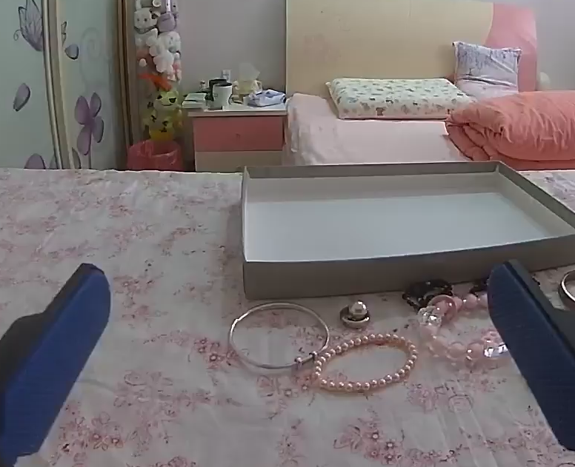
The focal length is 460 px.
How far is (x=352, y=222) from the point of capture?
462 mm

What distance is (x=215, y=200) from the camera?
514 mm

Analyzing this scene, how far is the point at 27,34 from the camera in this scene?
122.8cm

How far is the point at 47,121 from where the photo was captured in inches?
57.57

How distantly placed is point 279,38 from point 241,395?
227.0 centimetres

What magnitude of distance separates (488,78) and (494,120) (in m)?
1.041

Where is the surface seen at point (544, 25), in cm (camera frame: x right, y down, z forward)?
(158.8, -120.5, 224.9)

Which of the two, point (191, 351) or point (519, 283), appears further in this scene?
point (191, 351)

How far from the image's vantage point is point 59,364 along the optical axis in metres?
0.082

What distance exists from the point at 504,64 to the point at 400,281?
2.297m

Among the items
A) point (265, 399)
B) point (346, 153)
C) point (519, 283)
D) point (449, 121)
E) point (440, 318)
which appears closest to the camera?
point (519, 283)

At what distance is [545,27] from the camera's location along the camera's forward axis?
7.394 feet

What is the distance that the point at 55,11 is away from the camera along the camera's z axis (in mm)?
1336

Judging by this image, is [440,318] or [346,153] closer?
[440,318]

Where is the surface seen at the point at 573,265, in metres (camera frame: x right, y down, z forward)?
(0.267, 0.043, 0.371)

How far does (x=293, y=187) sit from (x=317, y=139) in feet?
4.058

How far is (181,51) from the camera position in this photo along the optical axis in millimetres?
2236
